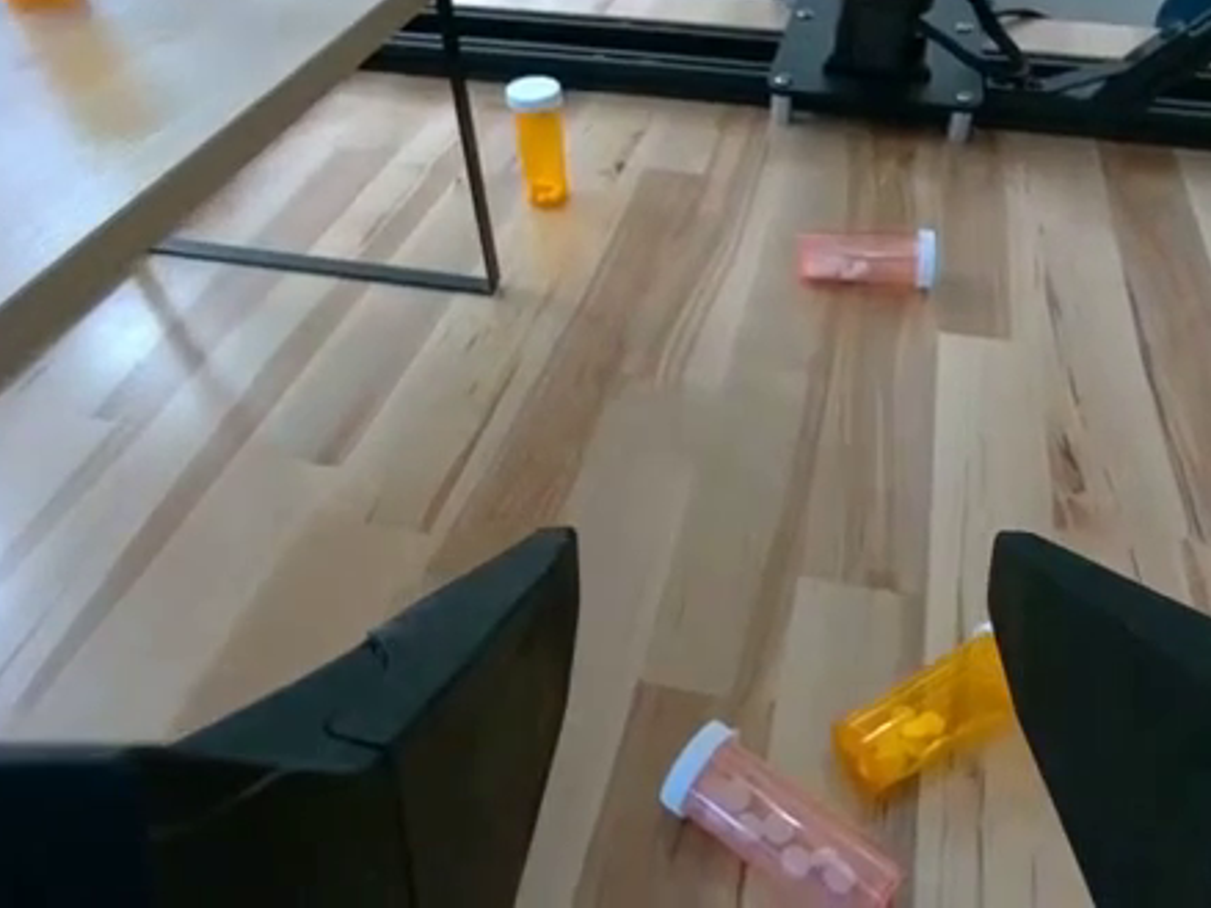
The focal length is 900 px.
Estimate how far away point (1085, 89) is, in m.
0.521
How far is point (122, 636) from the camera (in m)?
0.292
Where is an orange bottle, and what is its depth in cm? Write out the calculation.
Position in the image: (928, 710)
Opposite edges: (905, 681), (948, 761)
Size in the image = √((948 - 905)² + (761 - 681)²) = 91 px
Real size ≈ 2.5 cm
Distance = focal length × real size / size in the image = 900 × 2.5 / 91 = 24.7 cm
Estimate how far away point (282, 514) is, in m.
0.328
